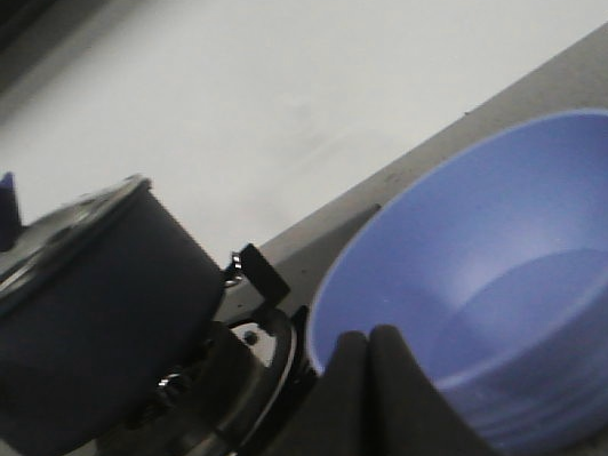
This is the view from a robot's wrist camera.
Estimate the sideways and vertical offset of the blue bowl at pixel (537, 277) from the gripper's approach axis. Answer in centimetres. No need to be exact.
right: 8 cm, down: 5 cm
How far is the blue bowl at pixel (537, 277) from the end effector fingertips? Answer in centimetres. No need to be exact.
17 cm
